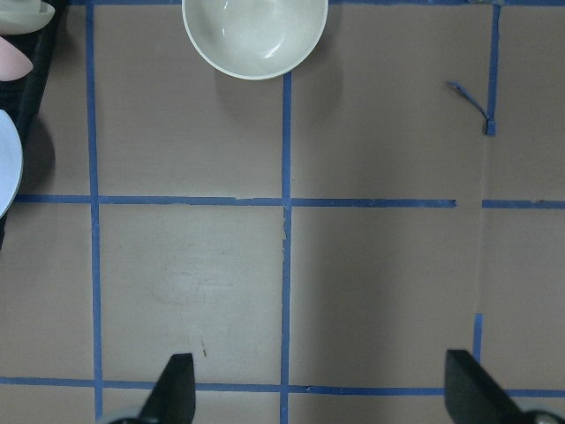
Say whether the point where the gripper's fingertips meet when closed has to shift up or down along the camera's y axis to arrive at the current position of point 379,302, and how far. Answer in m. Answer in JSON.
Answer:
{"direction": "down", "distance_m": 0.056}

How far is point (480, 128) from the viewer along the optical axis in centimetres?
49.0

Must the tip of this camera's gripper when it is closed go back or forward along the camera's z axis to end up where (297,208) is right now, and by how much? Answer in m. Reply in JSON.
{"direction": "forward", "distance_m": 0.344}

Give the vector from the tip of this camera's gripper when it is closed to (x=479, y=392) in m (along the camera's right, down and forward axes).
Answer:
(0.044, -0.006, -0.042)

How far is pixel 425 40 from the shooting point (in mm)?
483

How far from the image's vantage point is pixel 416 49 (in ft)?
1.588

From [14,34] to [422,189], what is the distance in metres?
0.506

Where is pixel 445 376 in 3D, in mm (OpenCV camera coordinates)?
(57, 59, 145)

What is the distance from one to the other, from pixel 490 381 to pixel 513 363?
0.475m

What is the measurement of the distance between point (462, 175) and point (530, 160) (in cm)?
8.3

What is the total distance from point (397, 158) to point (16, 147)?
452mm

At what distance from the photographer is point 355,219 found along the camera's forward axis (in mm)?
504

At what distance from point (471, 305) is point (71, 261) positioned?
0.507 m

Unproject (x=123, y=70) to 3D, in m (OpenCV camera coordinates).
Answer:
(-0.199, -0.172, 0.496)

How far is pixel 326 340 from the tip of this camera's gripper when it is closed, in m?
0.375

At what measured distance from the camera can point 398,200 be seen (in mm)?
500

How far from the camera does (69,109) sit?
0.503 metres

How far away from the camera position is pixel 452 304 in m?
0.509

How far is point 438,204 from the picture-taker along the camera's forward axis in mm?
498

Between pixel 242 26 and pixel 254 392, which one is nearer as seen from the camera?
pixel 242 26

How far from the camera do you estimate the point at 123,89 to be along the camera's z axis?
0.498 metres

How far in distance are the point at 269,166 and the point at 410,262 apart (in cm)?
21.0

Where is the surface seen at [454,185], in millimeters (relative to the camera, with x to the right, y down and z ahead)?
(204, -32, 496)
